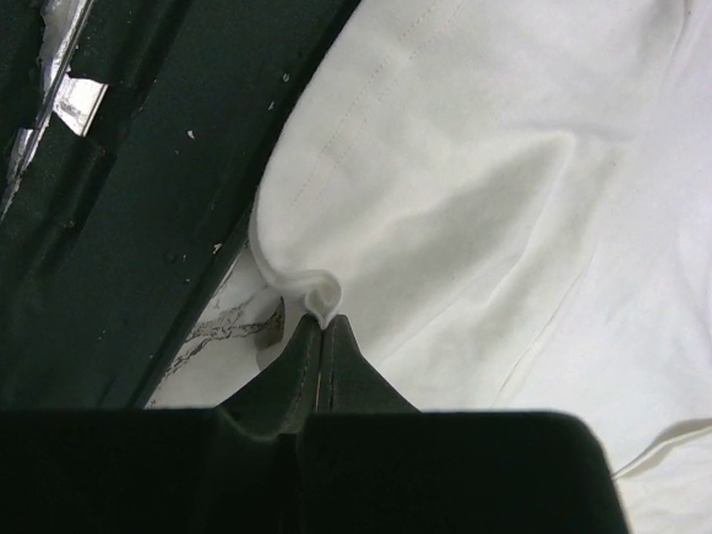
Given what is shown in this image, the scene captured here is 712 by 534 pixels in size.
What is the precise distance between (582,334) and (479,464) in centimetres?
20.4

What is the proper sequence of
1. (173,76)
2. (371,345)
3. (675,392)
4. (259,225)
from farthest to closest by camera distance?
(675,392) → (371,345) → (259,225) → (173,76)

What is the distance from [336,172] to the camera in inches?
6.14

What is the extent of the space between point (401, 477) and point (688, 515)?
0.387 metres

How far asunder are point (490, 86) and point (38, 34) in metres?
0.126

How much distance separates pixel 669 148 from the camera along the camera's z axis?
0.179m

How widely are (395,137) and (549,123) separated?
0.177 ft

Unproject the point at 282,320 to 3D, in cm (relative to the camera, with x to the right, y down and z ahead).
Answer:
(-2.6, 1.9, 17.2)

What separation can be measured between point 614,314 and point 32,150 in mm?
223

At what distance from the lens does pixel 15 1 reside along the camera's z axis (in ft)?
0.357

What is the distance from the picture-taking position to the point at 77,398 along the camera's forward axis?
0.549 ft

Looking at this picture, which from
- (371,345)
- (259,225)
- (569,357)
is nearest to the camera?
(259,225)

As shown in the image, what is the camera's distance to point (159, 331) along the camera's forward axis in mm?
162

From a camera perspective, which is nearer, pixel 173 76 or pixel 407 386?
pixel 173 76

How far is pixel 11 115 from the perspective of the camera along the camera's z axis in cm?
12.0

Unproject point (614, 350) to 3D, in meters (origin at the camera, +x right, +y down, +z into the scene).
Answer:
(0.119, 0.039, 0.223)

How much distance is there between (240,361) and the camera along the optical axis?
0.176 m

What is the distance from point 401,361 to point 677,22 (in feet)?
0.494

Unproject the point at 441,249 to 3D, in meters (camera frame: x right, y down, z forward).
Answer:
(0.032, -0.007, 0.178)

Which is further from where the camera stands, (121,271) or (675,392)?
(675,392)

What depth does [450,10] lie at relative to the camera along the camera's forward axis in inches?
5.41

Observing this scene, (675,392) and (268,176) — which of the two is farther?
(675,392)

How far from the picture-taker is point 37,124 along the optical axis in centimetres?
12.3
